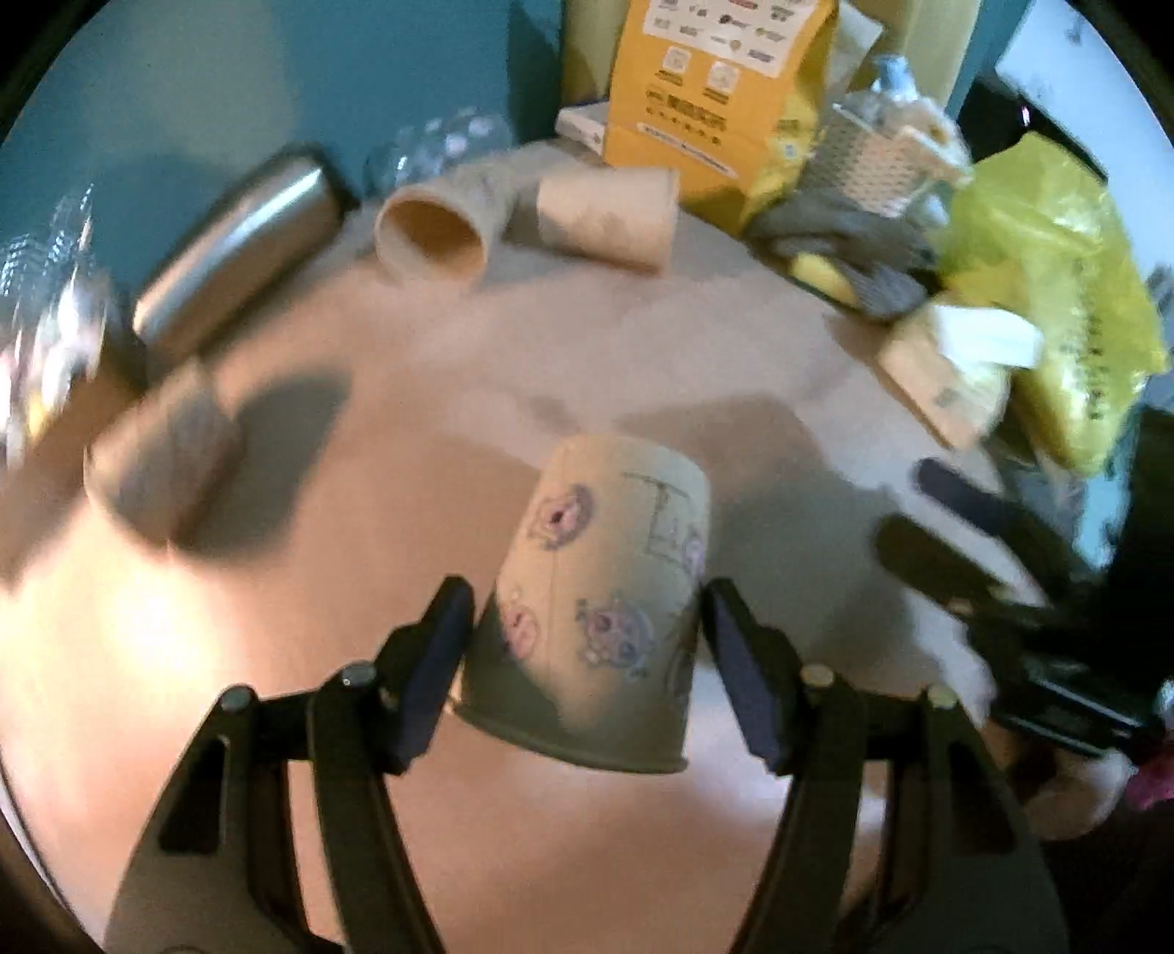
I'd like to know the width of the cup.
around 4.9 centimetres

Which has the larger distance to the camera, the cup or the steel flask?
the steel flask

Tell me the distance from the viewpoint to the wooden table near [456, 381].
around 22.8 centimetres

